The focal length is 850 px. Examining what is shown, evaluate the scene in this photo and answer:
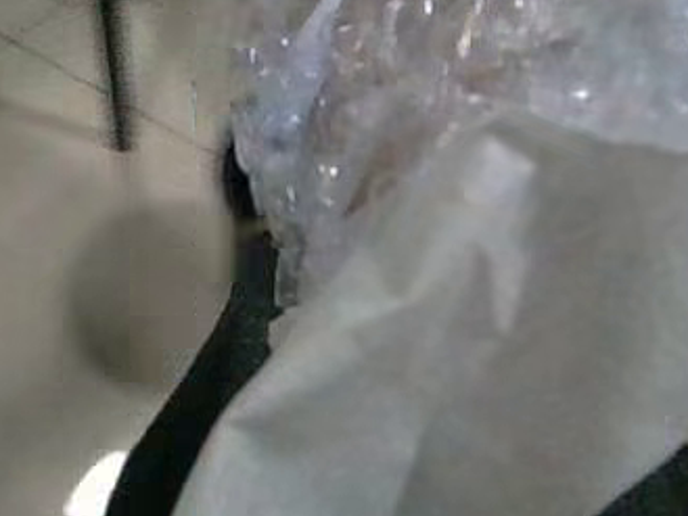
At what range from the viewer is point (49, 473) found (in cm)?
82.7

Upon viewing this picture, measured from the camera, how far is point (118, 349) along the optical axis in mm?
902

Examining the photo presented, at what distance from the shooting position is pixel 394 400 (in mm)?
66

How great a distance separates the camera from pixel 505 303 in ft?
0.221

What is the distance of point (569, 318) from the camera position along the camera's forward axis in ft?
0.227

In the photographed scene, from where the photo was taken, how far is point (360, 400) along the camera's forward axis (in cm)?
6.5

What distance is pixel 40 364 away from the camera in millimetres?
884
